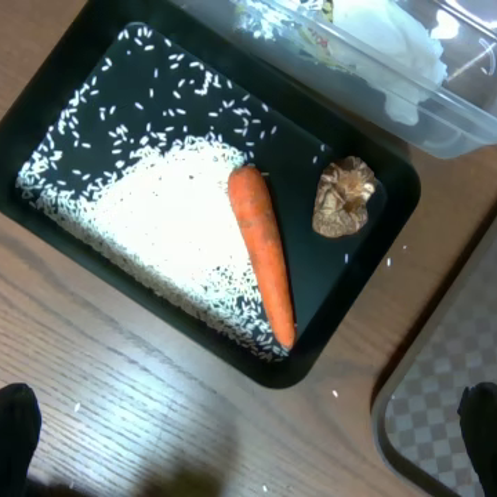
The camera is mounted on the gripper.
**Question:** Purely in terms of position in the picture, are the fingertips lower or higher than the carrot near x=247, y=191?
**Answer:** lower

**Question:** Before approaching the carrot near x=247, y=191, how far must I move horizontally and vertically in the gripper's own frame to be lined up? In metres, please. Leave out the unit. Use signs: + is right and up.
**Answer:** -0.004, -0.033

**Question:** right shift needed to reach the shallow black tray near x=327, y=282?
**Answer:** yes

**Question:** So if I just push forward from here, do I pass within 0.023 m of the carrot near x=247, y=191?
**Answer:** no

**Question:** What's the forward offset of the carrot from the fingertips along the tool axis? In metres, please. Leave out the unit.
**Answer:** 0.240

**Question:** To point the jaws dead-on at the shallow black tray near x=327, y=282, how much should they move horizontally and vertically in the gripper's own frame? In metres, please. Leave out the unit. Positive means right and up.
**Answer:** 0.058, -0.103

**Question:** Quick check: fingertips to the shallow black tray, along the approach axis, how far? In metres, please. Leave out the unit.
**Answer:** 0.229

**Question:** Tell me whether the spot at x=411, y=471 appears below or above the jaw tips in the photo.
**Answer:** below

